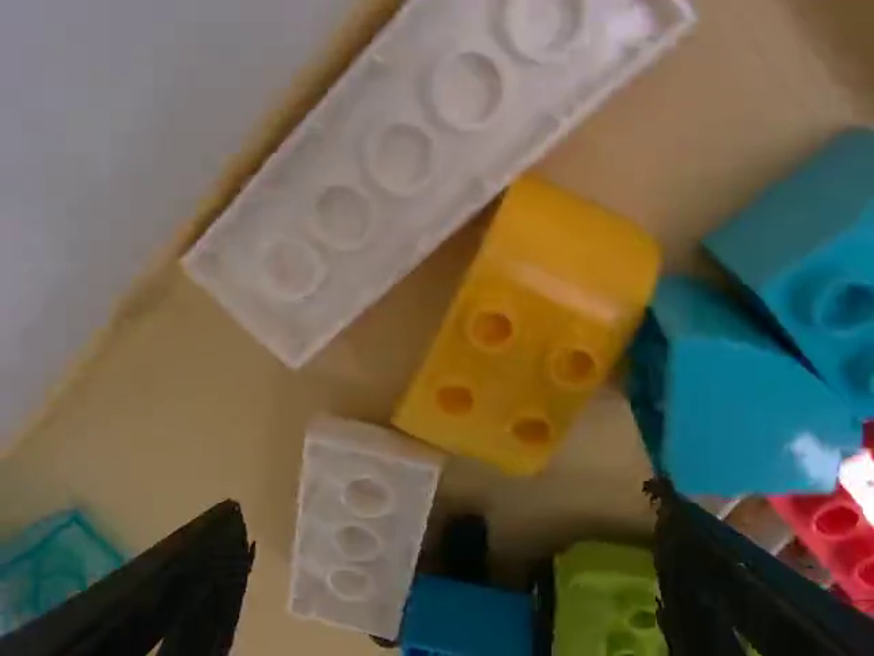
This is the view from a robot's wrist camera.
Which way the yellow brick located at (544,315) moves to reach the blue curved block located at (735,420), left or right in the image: right.
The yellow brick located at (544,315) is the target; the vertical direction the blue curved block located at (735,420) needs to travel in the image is up.
